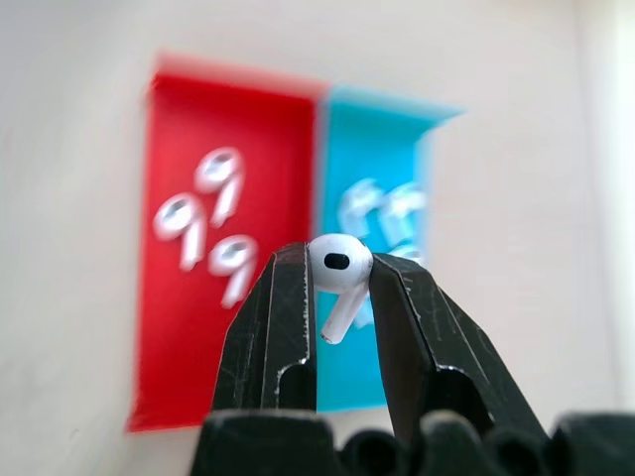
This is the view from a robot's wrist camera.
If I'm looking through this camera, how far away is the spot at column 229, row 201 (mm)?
186

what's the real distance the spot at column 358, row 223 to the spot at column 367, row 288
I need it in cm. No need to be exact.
11

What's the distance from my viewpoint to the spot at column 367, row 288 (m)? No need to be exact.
0.10

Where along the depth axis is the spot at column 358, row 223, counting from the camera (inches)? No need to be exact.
8

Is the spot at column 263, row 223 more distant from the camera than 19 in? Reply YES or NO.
NO

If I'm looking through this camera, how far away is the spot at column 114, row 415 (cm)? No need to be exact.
18

